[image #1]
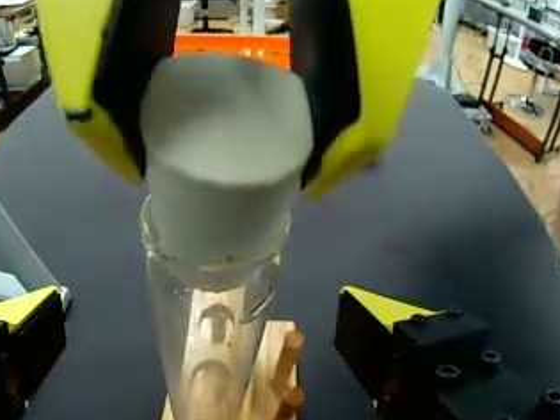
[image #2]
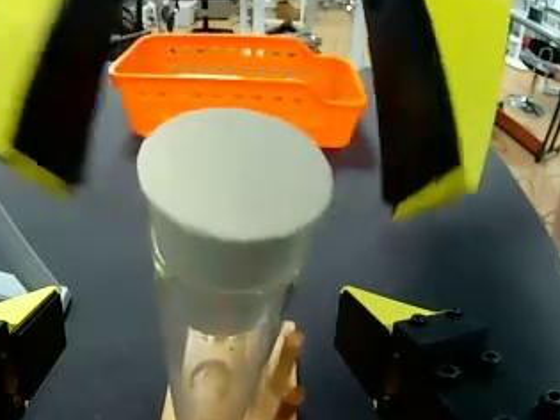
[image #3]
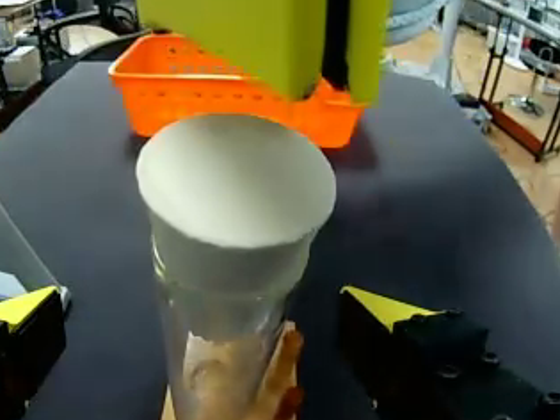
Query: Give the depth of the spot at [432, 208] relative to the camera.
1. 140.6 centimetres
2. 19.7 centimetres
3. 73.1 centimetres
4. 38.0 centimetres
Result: 4.
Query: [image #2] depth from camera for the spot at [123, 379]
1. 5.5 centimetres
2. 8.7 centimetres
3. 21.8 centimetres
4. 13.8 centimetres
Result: 3.
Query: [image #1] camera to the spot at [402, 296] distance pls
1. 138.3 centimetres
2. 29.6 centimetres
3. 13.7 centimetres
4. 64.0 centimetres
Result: 2.
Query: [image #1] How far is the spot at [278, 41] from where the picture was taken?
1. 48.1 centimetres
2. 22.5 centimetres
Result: 1.
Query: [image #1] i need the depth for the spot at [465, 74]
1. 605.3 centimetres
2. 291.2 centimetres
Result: 2.
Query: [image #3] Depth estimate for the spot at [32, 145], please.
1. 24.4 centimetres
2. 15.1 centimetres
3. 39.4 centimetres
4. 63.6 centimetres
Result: 3.
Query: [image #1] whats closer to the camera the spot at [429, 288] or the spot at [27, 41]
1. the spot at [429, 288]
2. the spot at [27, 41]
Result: 1.
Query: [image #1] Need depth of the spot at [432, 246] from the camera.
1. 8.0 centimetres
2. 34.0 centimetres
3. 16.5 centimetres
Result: 2.
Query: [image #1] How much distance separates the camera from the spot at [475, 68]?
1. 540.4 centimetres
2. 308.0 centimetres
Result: 2.
